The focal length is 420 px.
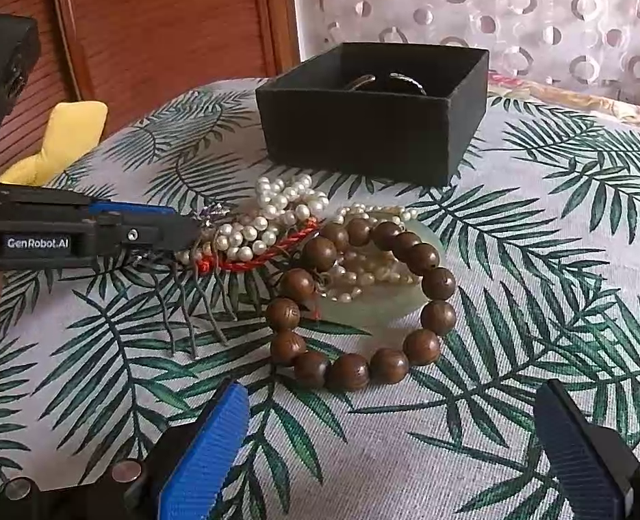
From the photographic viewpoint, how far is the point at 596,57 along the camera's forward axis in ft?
4.861

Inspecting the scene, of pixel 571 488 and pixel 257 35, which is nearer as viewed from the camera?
pixel 571 488

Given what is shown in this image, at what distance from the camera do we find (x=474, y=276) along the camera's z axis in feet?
0.592

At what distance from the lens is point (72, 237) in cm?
14.4

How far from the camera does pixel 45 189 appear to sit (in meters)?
0.198

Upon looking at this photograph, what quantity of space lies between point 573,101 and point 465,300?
1.228 meters

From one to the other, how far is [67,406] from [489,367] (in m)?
0.185

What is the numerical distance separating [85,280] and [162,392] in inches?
4.45

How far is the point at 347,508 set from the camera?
0.379 ft

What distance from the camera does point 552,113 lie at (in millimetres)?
307

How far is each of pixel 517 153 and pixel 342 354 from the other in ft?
0.631

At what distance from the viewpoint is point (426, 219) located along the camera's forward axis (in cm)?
21.7

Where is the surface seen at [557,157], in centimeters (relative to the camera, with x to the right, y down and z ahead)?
(16.0, -7.3, 25.0)

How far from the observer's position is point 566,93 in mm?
1094

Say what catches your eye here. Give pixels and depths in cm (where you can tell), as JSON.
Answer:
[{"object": "leaf-print tabletop", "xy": [634, 293], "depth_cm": 15.3}, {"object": "brown wooden bead bracelet", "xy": [367, 307]}, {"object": "black open box", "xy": [377, 113], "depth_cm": 22.6}]

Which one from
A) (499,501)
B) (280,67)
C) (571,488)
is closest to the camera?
(571,488)

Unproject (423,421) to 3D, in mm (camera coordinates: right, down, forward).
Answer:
(34, 55, 134)

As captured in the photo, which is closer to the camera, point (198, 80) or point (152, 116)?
point (152, 116)
